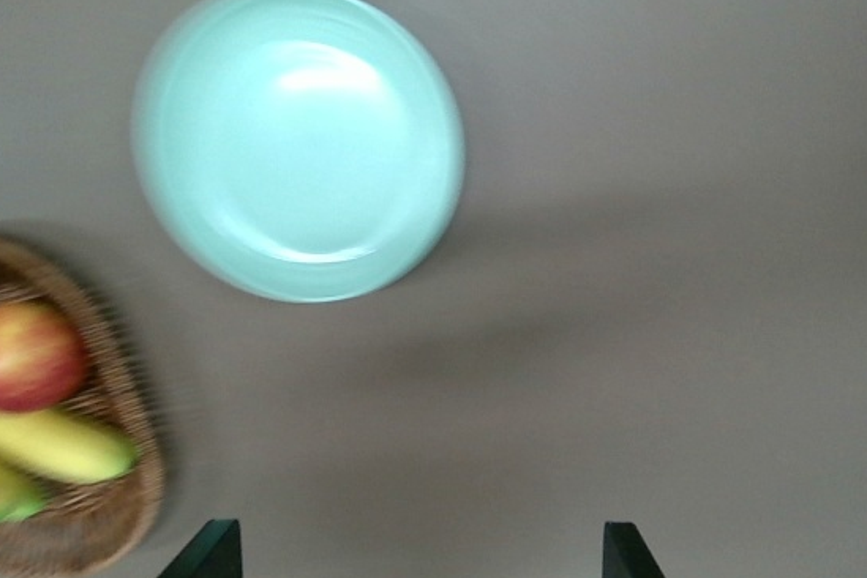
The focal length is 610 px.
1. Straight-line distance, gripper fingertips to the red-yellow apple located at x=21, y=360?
35.4 cm
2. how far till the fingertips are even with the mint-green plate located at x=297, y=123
25.3 cm
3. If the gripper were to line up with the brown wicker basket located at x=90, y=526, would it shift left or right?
Left
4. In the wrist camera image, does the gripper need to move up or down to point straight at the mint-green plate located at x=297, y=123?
Up
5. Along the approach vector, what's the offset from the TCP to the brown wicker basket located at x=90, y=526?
30.6 cm
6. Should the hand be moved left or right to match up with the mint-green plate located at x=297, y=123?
Left
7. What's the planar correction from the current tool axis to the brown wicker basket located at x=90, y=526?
28.6 cm to the left / 14.2 cm down
